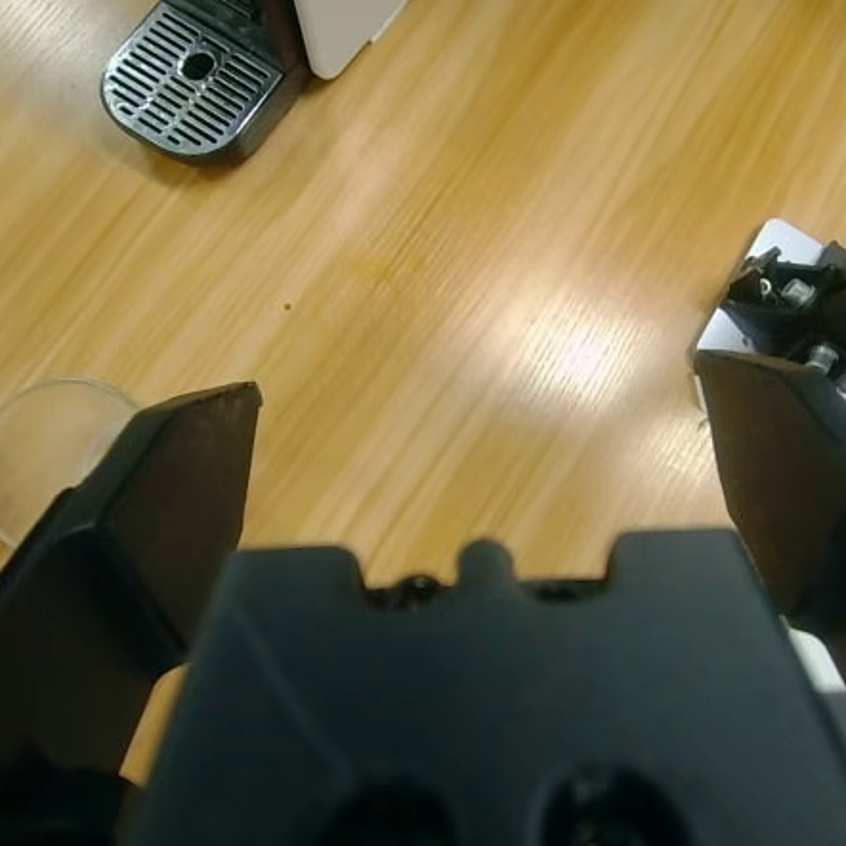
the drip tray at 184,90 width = 8.7 centimeters.
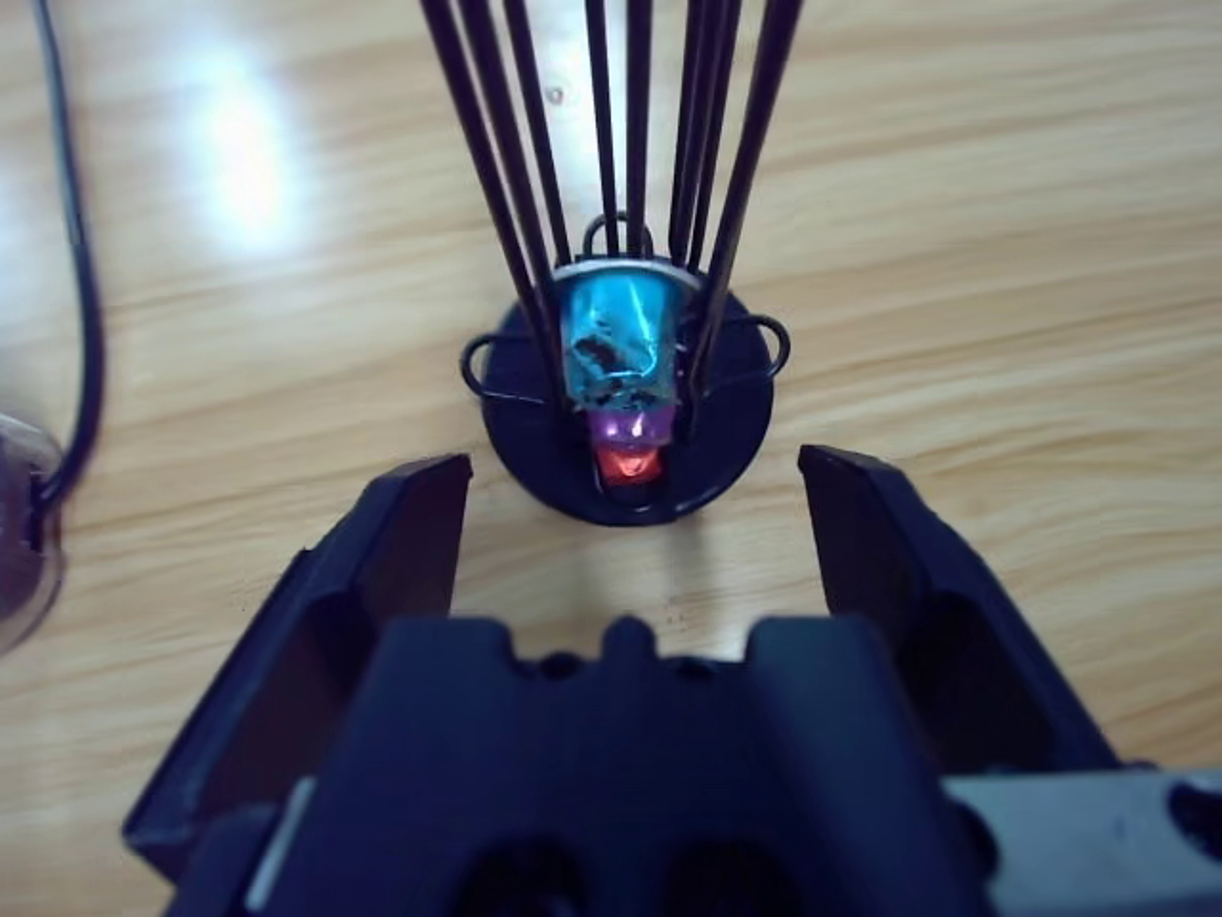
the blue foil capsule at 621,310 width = 2.4 centimeters.
